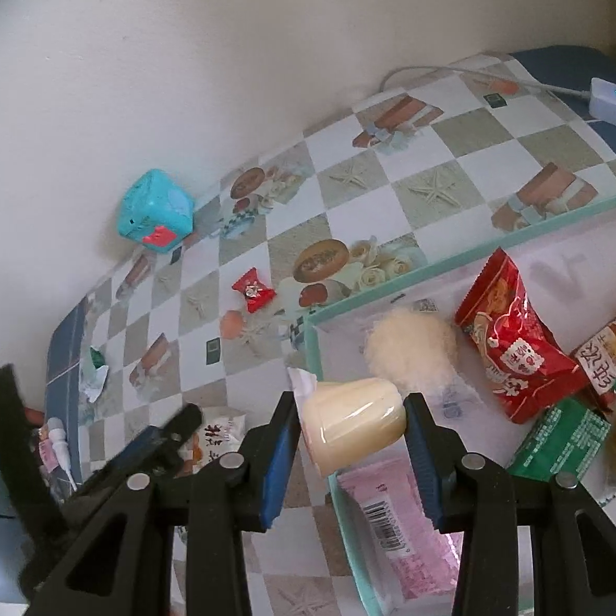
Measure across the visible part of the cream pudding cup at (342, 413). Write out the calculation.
True size: about 3.5 cm
Edges: (301, 423), (402, 399)
Size in pixels = sqrt((402 - 301)^2 + (423 - 399)^2) = 104 px
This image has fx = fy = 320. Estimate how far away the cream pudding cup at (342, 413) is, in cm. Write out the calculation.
Depth = focal length * true size / size in pixels = 320 * 3.5 / 104 = 10.8 cm
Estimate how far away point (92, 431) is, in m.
0.351
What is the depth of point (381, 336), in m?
0.187
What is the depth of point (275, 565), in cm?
19.8
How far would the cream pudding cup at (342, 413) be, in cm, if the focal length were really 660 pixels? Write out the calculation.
Depth = focal length * true size / size in pixels = 660 * 3.5 / 104 = 22.2 cm
